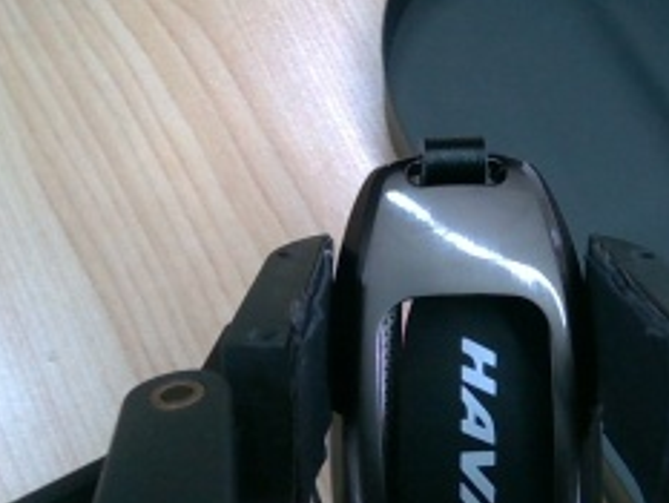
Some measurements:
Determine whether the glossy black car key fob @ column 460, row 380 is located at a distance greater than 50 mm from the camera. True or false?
True

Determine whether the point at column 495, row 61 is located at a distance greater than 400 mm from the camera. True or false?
False

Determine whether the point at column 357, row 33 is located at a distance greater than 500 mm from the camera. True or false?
False

